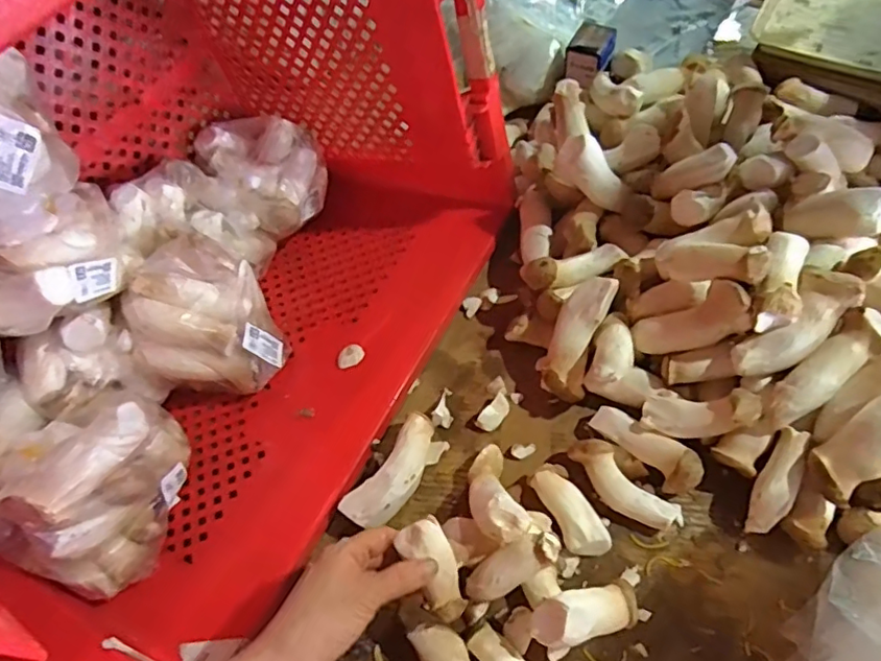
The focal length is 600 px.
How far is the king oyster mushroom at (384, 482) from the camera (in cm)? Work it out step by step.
Opposite edges: (433, 425), (353, 523)
Real size ~ 11.4 cm
Size in the image = sqrt((433 - 353)**2 + (523 - 425)**2) = 127 px
Depth = focal length * real size / size in the image = 600 * 11.4 / 127 = 53.9 cm
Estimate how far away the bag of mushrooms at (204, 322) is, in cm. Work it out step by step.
Opposite edges: (121, 314), (270, 314)
Real size ~ 14.6 cm
Size in the image = 270 - 121 = 149 px
Depth = focal length * real size / size in the image = 600 * 14.6 / 149 = 58.8 cm
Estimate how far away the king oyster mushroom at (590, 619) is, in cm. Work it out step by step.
Opposite edges: (531, 634), (634, 597)
Real size ~ 8.2 cm
Size in the image = sqrt((634 - 531)**2 + (634 - 597)**2) = 109 px
Depth = focal length * real size / size in the image = 600 * 8.2 / 109 = 45.1 cm
